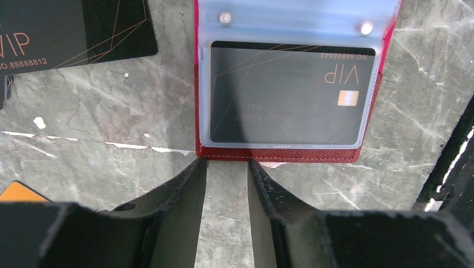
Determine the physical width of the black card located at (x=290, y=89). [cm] Best guess: 5.4 cm.
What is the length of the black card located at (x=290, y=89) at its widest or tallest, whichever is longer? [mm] I'd say 85 mm.
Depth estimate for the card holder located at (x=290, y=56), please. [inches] 4.8 in, roughly.
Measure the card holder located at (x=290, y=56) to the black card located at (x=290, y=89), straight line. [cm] Roughly 1.7 cm.
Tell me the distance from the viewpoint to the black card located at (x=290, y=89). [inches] It's roughly 5.1 in from the lens.
